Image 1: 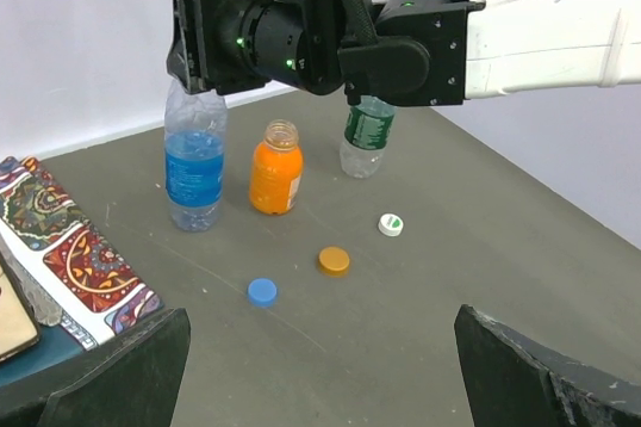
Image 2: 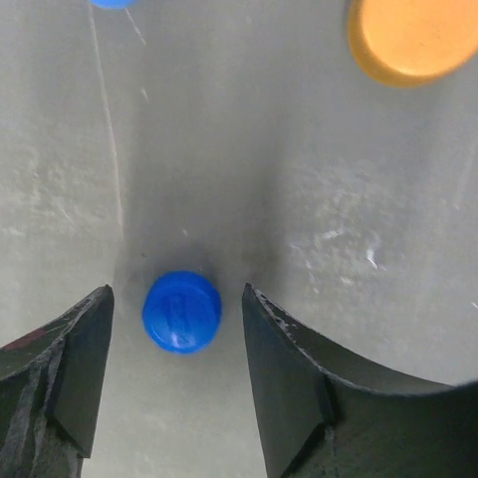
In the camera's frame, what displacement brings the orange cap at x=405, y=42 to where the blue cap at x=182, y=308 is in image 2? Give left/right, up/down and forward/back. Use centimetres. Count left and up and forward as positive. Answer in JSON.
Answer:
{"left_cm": 6.9, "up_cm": -8.6, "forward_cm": 2.5}
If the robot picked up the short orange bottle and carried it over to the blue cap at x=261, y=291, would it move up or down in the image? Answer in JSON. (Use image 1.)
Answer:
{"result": "down"}
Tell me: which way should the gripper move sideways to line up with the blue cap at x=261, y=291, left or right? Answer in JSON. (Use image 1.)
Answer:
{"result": "left"}
